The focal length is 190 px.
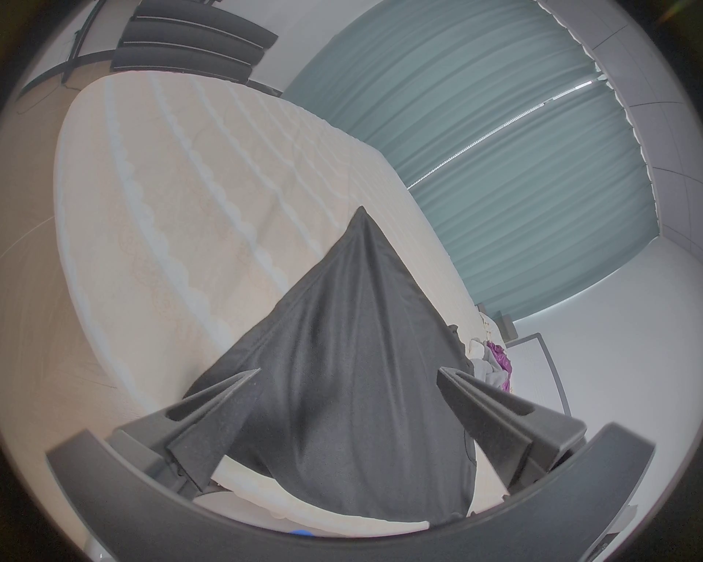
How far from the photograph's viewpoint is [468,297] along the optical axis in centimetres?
118.1

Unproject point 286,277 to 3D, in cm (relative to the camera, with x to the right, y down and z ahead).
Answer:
(-6.5, -0.3, 18.6)

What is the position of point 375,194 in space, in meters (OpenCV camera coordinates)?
(0.074, -0.259, 0.542)

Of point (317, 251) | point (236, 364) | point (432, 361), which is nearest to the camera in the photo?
point (236, 364)

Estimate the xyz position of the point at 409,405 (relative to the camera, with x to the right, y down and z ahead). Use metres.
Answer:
(0.082, 0.176, 0.230)

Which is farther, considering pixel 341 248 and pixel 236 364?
pixel 341 248

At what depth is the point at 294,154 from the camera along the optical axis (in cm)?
30.1

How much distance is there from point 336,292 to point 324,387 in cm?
10.4

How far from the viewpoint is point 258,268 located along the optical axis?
0.165 m

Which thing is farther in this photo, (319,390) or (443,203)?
(443,203)

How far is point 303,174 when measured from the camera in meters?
0.294

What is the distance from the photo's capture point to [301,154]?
31.9 centimetres

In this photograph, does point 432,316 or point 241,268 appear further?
point 432,316

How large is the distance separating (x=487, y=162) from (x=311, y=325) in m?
1.723

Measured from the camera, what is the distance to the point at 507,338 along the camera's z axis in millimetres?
1418

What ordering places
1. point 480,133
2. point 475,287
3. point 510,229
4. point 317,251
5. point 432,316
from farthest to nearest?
1. point 475,287
2. point 510,229
3. point 480,133
4. point 432,316
5. point 317,251

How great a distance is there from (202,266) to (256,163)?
0.177 metres

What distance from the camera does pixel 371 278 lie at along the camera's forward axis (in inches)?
11.41

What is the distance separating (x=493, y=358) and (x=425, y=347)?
20.89 inches

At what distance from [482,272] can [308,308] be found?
183.6cm

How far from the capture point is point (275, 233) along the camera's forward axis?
0.645ft

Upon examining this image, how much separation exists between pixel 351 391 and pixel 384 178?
2.759 feet

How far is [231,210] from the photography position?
163 millimetres
